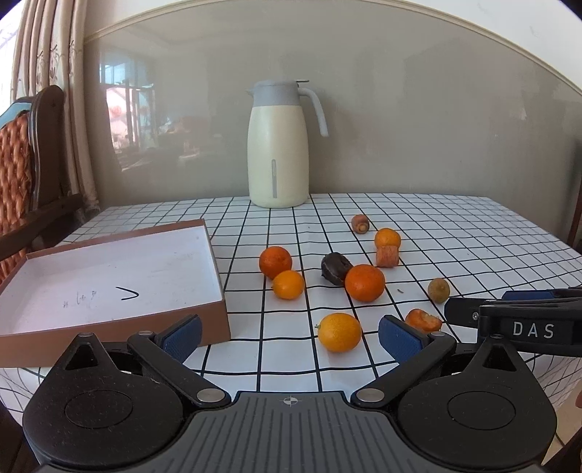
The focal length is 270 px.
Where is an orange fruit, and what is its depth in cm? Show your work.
Pixel: (364, 279)
Endpoints: (345, 278), (384, 288)
Size in pixels = √((384 − 345)² + (288 − 278)²) = 40 px
Real size ≈ 4.3 cm
Depth = focal length × real size ÷ size in pixels = 270 × 4.3 ÷ 40 = 29.0 cm
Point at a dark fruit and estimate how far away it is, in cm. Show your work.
Pixel: (336, 265)
Endpoints: (328, 281), (341, 254)
Size in pixels = √((341 − 328)² + (281 − 254)²) = 30 px
Real size ≈ 3.5 cm
Depth = focal length × real size ÷ size in pixels = 270 × 3.5 ÷ 30 = 31.5 cm
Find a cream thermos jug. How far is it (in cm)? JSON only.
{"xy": [277, 151], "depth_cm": 51.4}
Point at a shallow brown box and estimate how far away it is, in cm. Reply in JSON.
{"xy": [59, 293], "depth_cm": 27.9}
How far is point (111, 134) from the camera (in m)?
0.592
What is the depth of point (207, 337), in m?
0.225
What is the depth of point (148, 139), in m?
0.612
